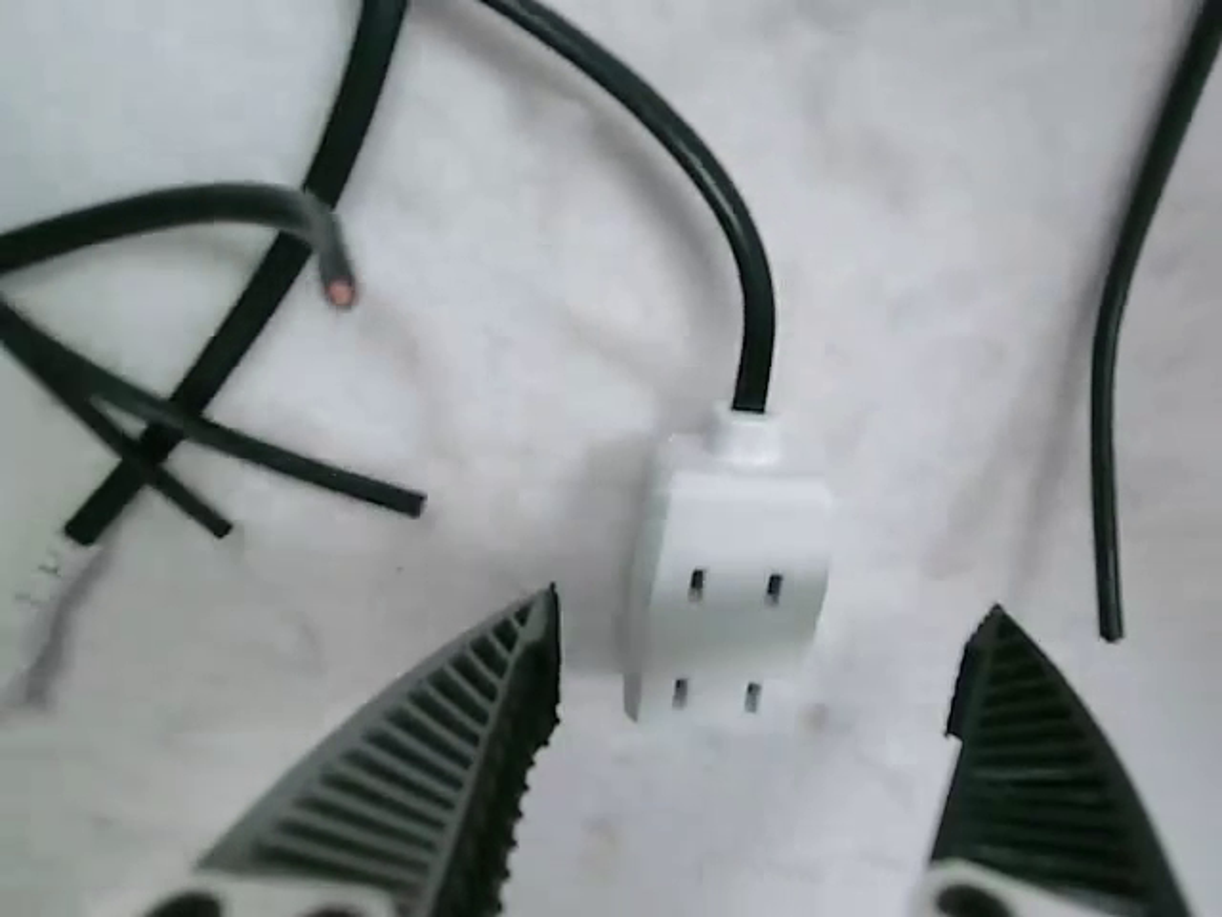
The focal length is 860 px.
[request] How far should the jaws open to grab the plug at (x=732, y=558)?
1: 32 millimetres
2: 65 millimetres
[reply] 1
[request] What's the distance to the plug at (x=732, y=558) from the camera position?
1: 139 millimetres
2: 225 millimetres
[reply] 1
